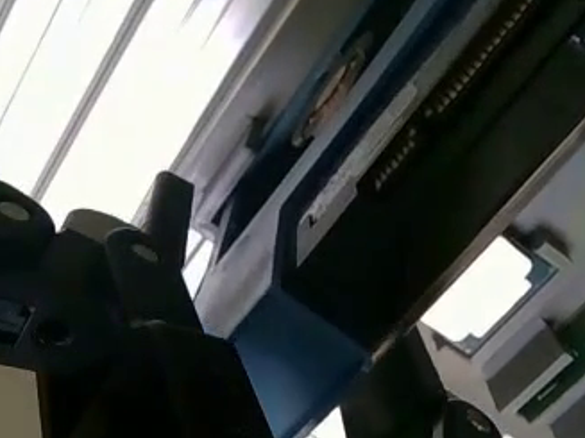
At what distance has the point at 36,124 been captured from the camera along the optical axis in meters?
0.263

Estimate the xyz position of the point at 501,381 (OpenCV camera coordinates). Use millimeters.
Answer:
(82, 64, 278)

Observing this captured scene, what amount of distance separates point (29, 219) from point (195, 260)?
0.178 metres

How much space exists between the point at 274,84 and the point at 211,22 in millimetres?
30

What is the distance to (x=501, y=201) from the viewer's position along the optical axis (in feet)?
0.356

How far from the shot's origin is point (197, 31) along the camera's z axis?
25.0 cm

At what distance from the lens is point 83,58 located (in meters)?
0.254

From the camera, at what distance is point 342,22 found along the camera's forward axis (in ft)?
0.804

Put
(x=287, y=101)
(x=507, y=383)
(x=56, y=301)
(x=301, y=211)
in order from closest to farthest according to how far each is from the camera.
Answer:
1. (x=56, y=301)
2. (x=301, y=211)
3. (x=287, y=101)
4. (x=507, y=383)

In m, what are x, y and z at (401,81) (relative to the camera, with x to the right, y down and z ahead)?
(0.020, -0.025, 0.132)

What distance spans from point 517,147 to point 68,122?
19.7 centimetres

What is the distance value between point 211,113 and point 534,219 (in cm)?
12.4

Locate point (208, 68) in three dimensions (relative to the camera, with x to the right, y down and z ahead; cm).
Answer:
(-3.0, -5.2, 25.5)

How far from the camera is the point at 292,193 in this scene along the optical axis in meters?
0.145

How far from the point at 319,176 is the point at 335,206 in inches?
0.98

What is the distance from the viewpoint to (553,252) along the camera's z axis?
260mm

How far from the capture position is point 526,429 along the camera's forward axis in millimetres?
296

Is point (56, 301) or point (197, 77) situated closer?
point (56, 301)

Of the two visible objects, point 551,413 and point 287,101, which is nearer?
point 287,101

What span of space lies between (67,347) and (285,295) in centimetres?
3.4

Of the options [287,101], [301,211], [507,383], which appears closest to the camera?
[301,211]

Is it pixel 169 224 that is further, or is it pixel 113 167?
pixel 113 167

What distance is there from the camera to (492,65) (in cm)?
10.3
